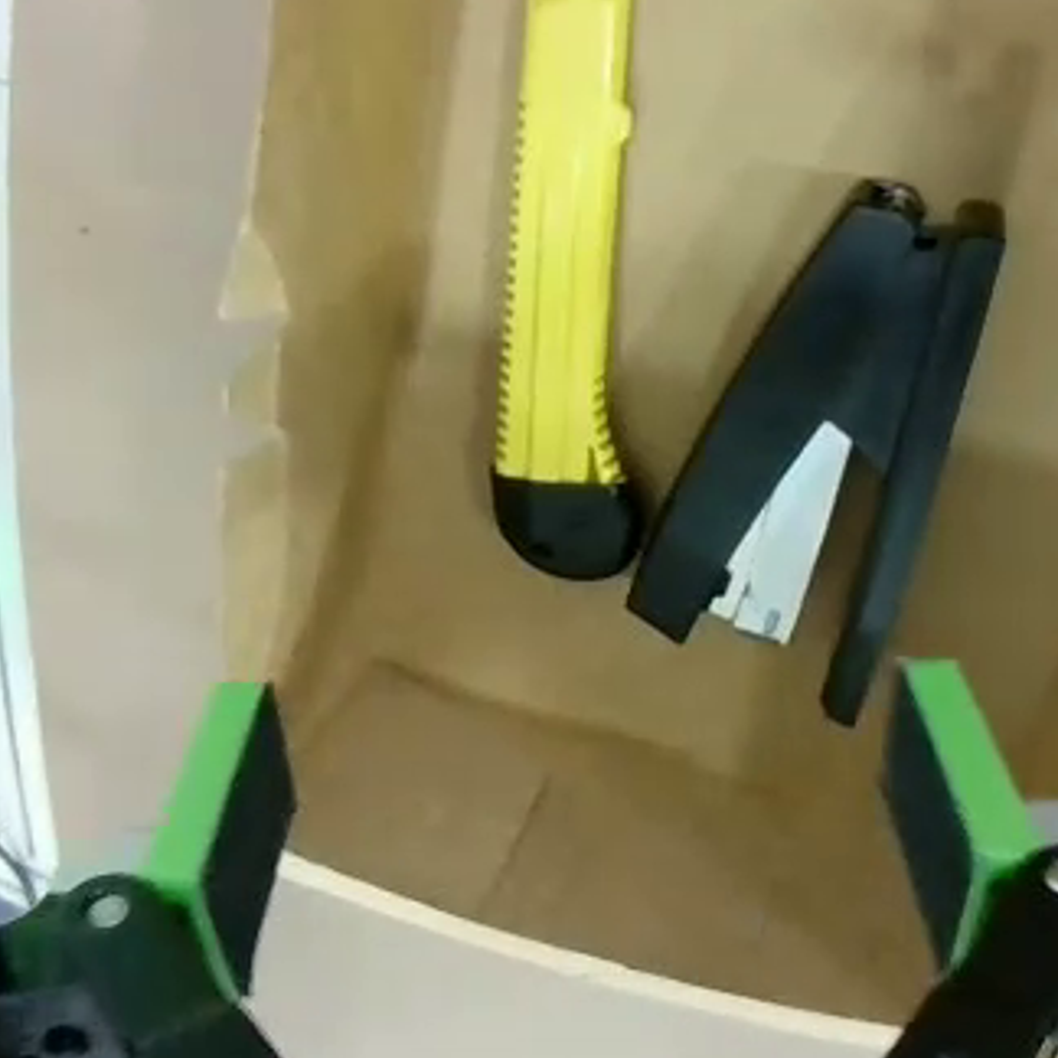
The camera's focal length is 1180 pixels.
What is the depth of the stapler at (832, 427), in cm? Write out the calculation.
Actual size ≈ 4.9 cm
Endpoints: (730, 382), (939, 474)
Size in the image = √((939 - 730)² + (474 - 382)²) = 228 px
Distance = focal length × actual size / size in the image = 1180 × 4.9 / 228 = 25.4 cm
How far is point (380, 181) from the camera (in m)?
0.247
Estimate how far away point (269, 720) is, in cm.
13.4
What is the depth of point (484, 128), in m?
0.270
